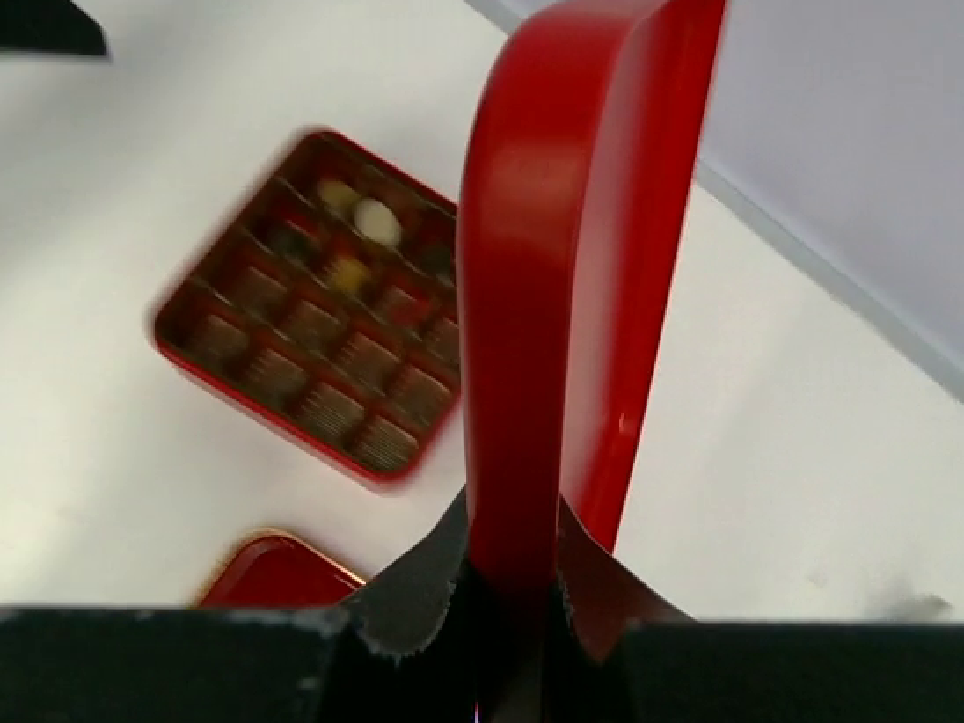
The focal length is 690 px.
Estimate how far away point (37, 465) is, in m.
0.433
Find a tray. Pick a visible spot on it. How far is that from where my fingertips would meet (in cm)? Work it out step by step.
Where the fingertips would meet: pixel (510, 496), depth ~ 14.9 cm
Tray: pixel (315, 315), depth ~ 45.2 cm
Forward = object depth - fingertip depth = 45.2 - 14.9 = 30.3 cm
Right of the fingertips ~ -13.4 cm
Down from the fingertips ~ -8.2 cm
Straight-line distance = sqrt(forward**2 + right**2 + down**2) = sqrt(30.3**2 + (-13.4)**2 + (-8.2)**2) = 34.1 cm
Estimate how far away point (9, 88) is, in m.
0.489
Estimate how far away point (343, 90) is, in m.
0.528
